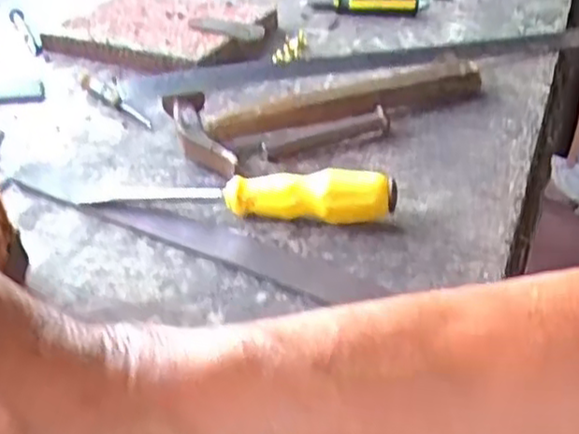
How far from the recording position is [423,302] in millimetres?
228

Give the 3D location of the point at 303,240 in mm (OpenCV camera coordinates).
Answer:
(9, 14, 437)

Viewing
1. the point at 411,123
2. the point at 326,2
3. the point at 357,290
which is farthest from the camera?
the point at 326,2

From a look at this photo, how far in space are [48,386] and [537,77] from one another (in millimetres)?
551

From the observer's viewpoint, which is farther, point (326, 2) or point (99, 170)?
point (326, 2)

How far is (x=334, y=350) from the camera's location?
7.88 inches

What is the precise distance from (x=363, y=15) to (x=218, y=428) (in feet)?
2.10

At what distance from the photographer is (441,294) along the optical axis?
0.23 metres

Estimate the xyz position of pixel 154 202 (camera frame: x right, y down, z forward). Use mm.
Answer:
(-87, -9, 470)

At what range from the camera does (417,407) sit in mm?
196

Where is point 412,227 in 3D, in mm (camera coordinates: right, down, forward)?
(75, 7, 442)

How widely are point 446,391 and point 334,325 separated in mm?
37

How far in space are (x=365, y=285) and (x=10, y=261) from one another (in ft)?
0.63

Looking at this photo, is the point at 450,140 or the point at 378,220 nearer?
the point at 378,220

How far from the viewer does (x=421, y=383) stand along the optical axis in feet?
0.64

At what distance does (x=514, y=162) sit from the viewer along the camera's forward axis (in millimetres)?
501

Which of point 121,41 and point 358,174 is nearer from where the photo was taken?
point 358,174

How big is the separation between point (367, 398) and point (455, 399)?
0.085 feet

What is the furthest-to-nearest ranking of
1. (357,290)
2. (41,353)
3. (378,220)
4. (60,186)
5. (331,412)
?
(60,186), (378,220), (357,290), (331,412), (41,353)

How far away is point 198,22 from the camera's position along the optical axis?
694mm

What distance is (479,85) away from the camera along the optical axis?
0.59 metres

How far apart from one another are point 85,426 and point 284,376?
0.05 m

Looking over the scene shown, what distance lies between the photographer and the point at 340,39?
2.272ft
